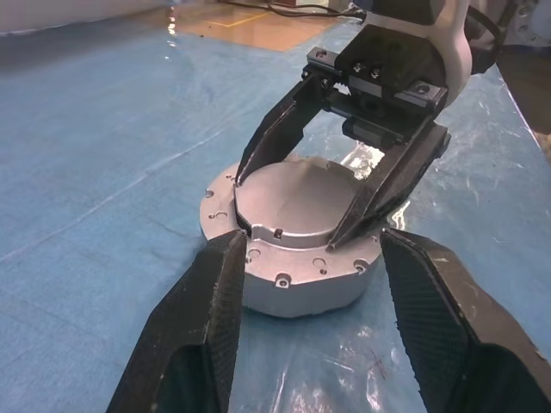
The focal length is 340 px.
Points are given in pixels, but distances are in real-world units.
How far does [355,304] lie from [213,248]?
4.15 inches

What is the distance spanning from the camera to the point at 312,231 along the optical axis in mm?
147

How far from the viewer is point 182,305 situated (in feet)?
0.225

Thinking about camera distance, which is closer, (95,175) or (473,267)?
(473,267)

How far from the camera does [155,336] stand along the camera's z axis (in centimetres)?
6.3

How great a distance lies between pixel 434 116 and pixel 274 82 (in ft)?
0.993

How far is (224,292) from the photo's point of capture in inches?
2.96

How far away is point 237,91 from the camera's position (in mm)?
390

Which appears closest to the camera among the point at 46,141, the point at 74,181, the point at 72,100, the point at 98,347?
the point at 98,347

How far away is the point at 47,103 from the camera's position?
333 mm

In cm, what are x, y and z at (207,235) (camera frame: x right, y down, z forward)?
(-3.3, 1.2, 15.5)

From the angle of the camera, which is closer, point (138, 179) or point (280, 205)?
point (280, 205)

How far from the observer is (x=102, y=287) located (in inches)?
6.50

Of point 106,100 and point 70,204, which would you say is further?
point 106,100

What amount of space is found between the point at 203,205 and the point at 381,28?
5.01 inches

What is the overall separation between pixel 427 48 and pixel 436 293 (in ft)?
0.439

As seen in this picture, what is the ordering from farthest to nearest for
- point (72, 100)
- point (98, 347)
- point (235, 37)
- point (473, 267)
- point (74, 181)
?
point (235, 37)
point (72, 100)
point (74, 181)
point (473, 267)
point (98, 347)

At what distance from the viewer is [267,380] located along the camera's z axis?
137 mm

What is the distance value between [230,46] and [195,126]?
12.29 inches

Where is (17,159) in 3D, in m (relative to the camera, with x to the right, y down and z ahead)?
(-0.201, -0.038, 0.252)

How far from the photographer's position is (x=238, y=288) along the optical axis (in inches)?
3.66

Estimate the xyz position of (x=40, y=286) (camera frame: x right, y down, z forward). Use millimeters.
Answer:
(-120, 38, 165)

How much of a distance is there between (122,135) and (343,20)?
72.1 cm
